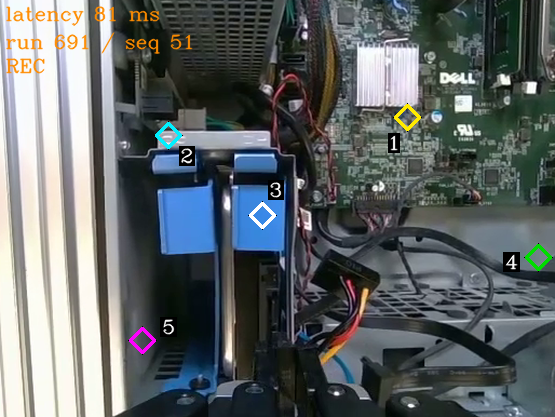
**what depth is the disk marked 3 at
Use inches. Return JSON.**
{"estimate_in": 7}

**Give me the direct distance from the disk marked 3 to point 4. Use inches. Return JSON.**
{"estimate_in": 11}

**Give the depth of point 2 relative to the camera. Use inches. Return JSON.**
{"estimate_in": 7}

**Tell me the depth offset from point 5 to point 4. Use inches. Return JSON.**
{"estimate_in": 5}

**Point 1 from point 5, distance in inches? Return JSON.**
{"estimate_in": 9}

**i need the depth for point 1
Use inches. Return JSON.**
{"estimate_in": 13}

